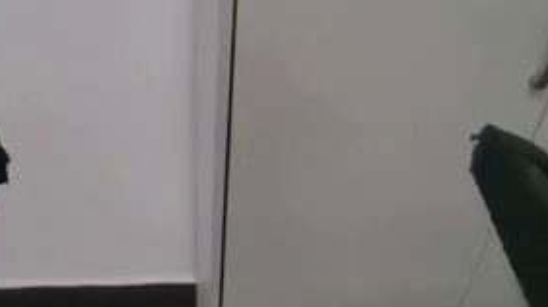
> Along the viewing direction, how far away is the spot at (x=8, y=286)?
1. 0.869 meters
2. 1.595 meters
1.
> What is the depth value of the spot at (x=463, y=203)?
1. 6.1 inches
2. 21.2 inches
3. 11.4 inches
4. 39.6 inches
2.
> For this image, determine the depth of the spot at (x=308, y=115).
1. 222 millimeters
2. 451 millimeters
2.
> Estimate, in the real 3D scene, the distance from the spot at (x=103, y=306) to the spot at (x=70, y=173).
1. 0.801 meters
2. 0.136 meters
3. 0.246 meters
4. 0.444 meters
3.
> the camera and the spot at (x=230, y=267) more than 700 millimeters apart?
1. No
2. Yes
1.
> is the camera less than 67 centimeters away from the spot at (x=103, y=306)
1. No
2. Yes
1.
